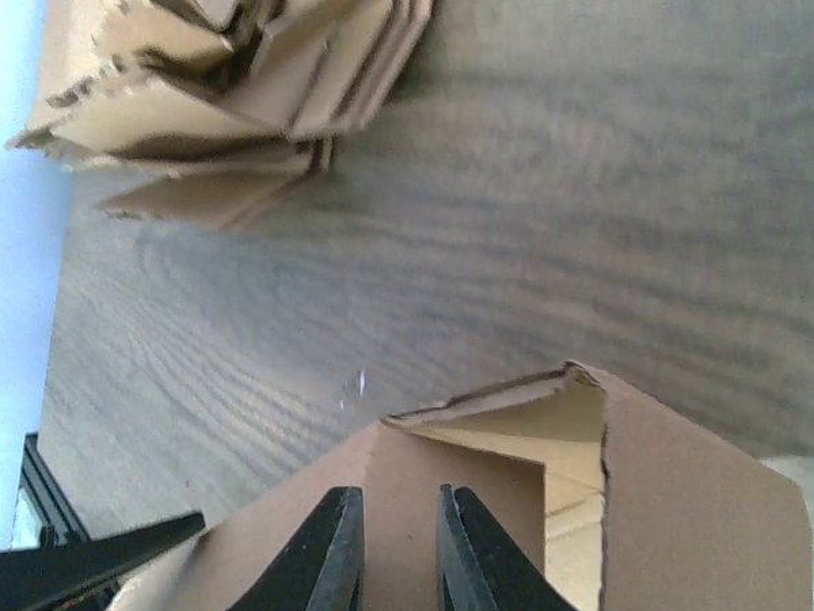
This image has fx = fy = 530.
Need to align with the cardboard at (674, 539): what's my horizontal and vertical correction in cm? -> right: 5.0 centimetres, down: 0.5 centimetres
Does the box at (168, 88) lie closer than 8.5 centimetres to the tips of the claw? -> no
